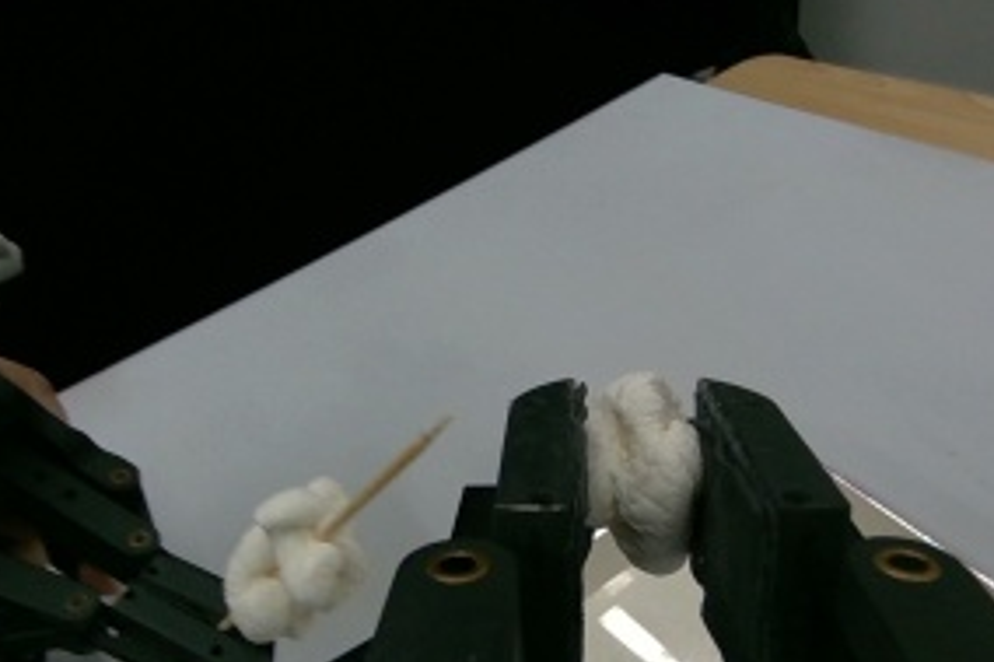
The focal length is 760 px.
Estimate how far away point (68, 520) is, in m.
0.219
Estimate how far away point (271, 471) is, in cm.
35.9
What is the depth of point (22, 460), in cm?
22.3
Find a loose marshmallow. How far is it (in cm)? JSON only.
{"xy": [642, 467], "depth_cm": 9.2}
